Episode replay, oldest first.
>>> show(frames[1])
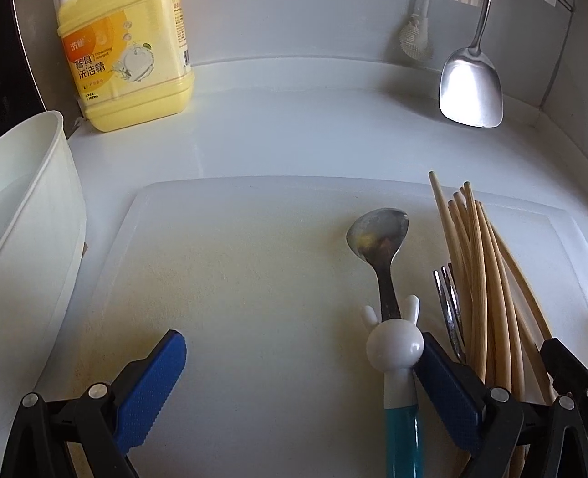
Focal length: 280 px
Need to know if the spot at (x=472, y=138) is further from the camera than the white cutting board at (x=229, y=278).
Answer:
yes
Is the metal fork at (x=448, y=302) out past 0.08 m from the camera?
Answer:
yes
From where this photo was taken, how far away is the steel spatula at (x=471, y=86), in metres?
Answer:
0.233 m
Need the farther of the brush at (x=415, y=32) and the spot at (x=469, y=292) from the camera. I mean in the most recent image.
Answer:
the brush at (x=415, y=32)
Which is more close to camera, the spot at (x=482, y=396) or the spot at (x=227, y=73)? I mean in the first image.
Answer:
the spot at (x=482, y=396)
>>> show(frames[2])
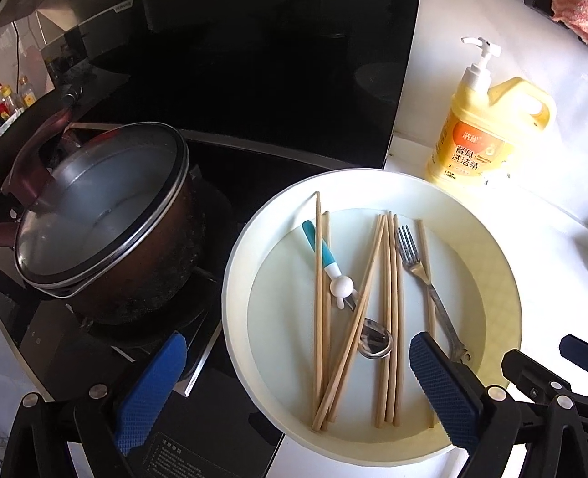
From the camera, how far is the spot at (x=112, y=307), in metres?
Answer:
0.183 m
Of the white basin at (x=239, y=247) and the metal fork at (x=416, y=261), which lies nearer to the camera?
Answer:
the white basin
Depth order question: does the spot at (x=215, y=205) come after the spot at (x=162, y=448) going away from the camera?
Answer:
yes
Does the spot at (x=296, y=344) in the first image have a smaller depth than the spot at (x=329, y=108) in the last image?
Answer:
yes
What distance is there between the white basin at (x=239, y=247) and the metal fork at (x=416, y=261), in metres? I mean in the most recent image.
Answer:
0.191 m
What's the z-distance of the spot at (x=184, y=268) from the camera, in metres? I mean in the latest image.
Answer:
0.228 m
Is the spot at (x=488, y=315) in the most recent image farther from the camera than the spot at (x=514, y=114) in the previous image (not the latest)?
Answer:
no
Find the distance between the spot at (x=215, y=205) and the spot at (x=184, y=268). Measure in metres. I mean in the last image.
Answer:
0.112 m
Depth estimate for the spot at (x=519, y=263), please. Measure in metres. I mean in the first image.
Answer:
0.139 m
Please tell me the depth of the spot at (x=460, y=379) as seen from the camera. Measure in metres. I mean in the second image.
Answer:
0.069 m
